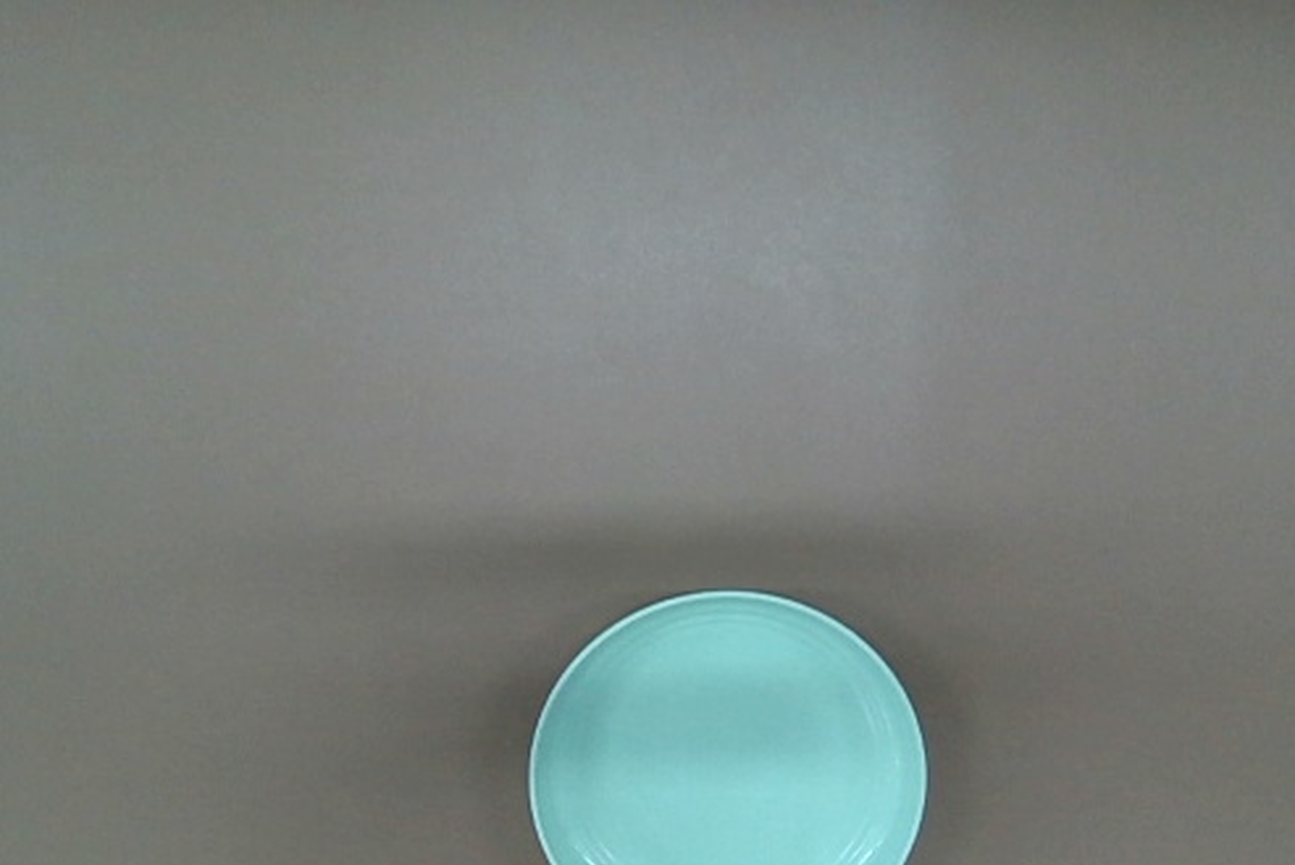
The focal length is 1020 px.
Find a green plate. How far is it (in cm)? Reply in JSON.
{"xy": [731, 755], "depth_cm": 52.8}
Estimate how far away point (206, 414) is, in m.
0.505
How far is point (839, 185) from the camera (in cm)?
48.7
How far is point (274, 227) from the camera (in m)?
0.490
